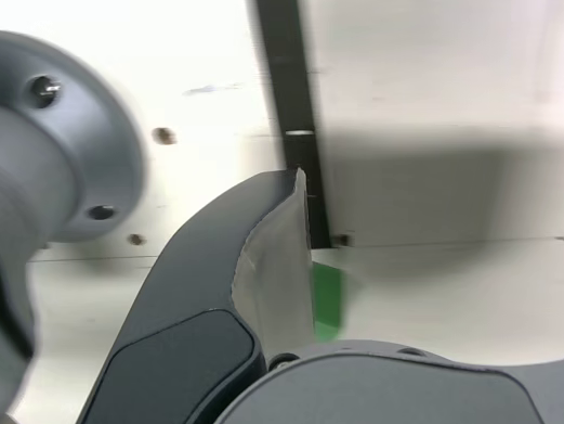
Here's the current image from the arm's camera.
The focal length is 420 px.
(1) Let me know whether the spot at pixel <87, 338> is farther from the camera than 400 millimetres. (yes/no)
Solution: no
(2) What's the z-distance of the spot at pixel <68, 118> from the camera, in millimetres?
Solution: about 180 millimetres
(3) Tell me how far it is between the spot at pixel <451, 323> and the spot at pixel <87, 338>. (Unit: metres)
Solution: about 0.246 metres
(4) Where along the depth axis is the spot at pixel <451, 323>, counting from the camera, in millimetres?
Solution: about 253 millimetres
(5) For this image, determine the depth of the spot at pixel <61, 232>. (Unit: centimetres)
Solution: about 21.4 centimetres
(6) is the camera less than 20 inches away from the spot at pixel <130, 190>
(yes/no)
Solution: yes
